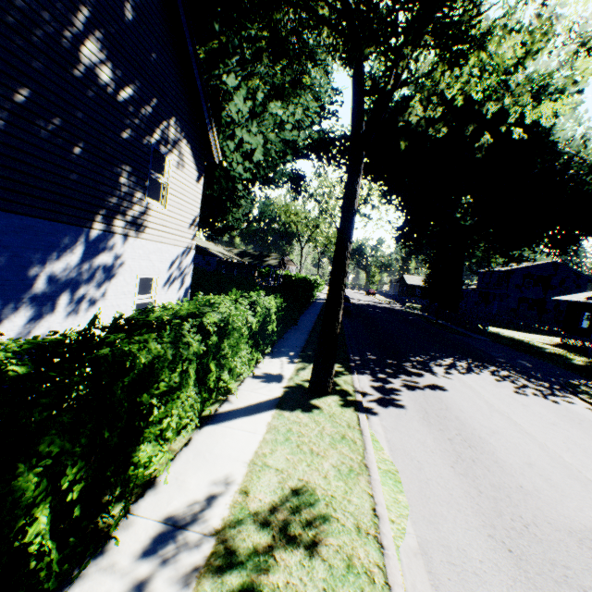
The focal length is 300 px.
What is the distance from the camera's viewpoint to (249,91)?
11797 millimetres

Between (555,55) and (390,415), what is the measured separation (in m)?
11.4

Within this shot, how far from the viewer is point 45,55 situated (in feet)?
16.2

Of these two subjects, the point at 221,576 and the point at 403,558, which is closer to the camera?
the point at 221,576

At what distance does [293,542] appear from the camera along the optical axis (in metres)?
3.48

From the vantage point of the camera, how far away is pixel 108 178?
260 inches

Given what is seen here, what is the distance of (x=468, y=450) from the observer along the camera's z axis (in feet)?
20.9

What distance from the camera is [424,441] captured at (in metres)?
6.47

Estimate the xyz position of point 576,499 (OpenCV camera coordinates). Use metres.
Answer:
(4.94, 3.59, 5.21)

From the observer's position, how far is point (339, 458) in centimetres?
523

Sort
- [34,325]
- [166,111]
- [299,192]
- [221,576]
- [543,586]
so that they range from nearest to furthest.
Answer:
[221,576], [543,586], [34,325], [166,111], [299,192]

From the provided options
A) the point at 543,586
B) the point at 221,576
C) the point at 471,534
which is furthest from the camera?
the point at 471,534

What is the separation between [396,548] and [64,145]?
8.34 metres

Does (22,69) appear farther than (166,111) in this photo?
No

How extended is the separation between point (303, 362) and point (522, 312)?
58.3 meters

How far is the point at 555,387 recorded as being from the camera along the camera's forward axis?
497 inches

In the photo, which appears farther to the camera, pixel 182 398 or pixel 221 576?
pixel 182 398

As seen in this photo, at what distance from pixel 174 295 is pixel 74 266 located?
409 centimetres

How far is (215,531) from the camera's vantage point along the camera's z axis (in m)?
3.48

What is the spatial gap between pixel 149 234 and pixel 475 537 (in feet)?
30.6

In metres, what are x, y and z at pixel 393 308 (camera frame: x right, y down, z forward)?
(14.61, 1.87, 44.31)

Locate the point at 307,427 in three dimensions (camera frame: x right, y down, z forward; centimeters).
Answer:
(24, 272, 611)

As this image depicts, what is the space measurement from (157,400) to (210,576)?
2.12 meters
